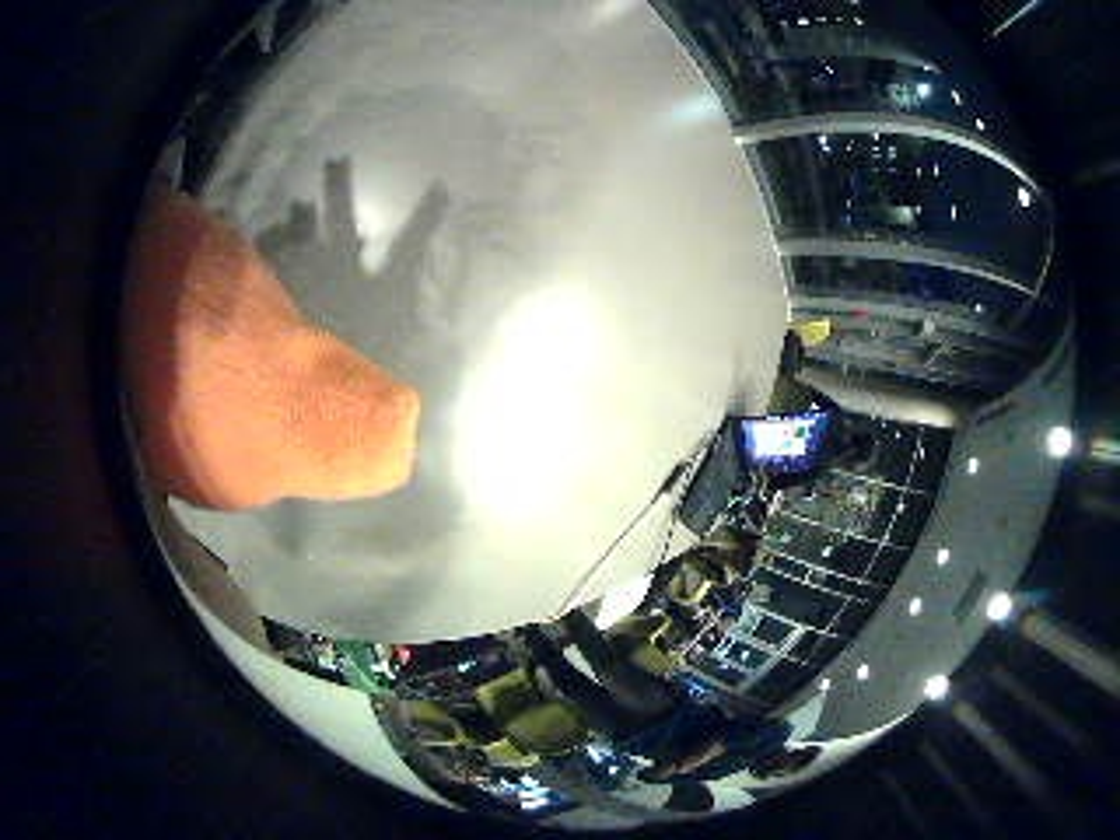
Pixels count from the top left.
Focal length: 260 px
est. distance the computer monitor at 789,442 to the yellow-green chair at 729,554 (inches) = 44.1
